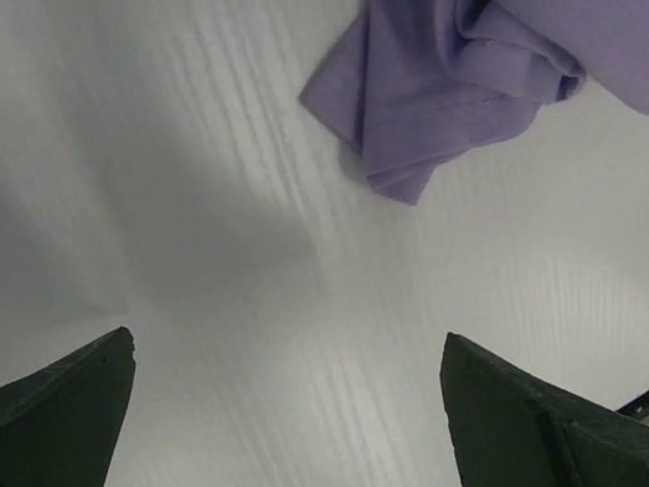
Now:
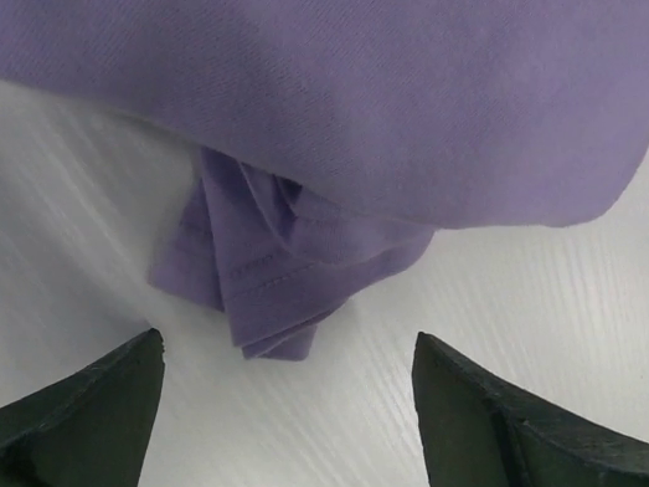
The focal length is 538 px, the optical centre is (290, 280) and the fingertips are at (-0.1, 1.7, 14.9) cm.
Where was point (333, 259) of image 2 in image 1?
[489, 86]
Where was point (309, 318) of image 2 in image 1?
[434, 156]
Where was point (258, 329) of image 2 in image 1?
[389, 160]
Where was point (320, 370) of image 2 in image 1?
[424, 218]
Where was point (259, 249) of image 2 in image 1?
[410, 83]
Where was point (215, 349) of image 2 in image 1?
[338, 181]
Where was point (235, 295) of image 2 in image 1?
[380, 124]
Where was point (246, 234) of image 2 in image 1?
[401, 67]
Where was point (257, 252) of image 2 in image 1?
[407, 87]
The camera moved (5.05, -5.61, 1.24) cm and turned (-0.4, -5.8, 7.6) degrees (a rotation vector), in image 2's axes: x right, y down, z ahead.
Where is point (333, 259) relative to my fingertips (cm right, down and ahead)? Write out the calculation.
Match in image 1: (489, 86)
Lens distortion: small
Without the rotation = (489, 86) rotated by (0.4, 5.8, -7.6) degrees = (525, 44)
Shift in y = 44 - 259 = -215 px
Pixels from centre = 44 - 280 = -236 px
Depth = (focal length × move down - pixels from centre × move ahead) / shift = (538 × (-5.61) - (-236) × 1.24) / (-215) = (-3018.18 - (-292.64)) / (-215) = -2725.54 / (-215) = 12.7 cm
Right of the camera = (x - centre x) × depth / focal length = (333 - 290) × 12.7 / 538 = 1.0 cm
Down from the camera = (y - centre y) × depth / focal length = (259 - 280) × 12.7 / 538 = -0.5 cm
From the fingertips = (right, down, depth) - fingertips = (1.0, -0.5, 12.7) - (-0.1, 1.7, 14.9) = (1.1, -2.2, -2.2) cm
Between the fingers? no
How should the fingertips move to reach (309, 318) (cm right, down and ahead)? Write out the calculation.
Match in image 1: (434, 156)
Lens distortion: small
Without the rotation = (434, 156) rotated by (0.4, 5.8, -7.6) degrees = (476, 126)
Shift in y = 126 - 318 = -192 px
Pixels from centre = 126 - 280 = -154 px
Depth = (focal length × move down - pixels from centre × move ahead) / shift = (538 × (-5.61) - (-154) × 1.24) / (-192) = (-3018.18 - (-190.96)) / (-192) = -2827.22 / (-192) = 14.7 cm
Right of the camera = (x - centre x) × depth / focal length = (309 - 290) × 14.7 / 538 = 0.5 cm
Down from the camera = (y - centre y) × depth / focal length = (318 - 280) × 14.7 / 538 = 1.0 cm
From the fingertips = (right, down, depth) - fingertips = (0.5, 1.0, 14.7) - (-0.1, 1.7, 14.9) = (0.6, -0.7, -0.2) cm
Between the fingers? yes
